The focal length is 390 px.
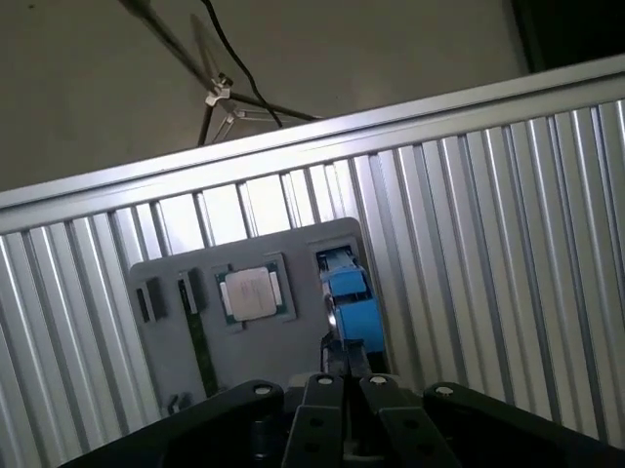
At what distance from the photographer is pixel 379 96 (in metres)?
1.14

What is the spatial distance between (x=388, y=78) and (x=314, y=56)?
226mm

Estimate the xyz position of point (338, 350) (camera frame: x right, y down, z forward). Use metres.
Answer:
(0.011, 0.047, 0.162)

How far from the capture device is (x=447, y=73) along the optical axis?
3.731 feet

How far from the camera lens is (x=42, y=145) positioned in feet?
3.79

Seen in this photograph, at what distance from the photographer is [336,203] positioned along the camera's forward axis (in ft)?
1.13

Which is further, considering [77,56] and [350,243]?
[77,56]

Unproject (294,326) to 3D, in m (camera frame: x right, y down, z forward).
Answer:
(-0.015, 0.076, 0.340)

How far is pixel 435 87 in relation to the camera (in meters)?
1.14

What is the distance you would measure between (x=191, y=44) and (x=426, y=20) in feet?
2.29

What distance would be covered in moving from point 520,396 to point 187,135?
1.07m

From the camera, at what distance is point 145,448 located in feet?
0.28

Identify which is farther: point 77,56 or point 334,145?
point 77,56

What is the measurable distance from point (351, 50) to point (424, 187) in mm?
943

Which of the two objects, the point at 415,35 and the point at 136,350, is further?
the point at 415,35

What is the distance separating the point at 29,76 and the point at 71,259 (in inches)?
45.06

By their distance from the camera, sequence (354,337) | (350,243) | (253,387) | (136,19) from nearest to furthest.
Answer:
(253,387)
(354,337)
(350,243)
(136,19)

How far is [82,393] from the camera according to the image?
1.148ft

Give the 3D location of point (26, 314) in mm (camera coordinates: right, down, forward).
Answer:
(-259, 68, 347)

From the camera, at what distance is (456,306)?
0.35m

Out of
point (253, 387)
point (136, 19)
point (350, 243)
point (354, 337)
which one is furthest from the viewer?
point (136, 19)

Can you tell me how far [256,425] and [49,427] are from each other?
35.3cm

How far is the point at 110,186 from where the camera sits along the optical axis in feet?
1.12
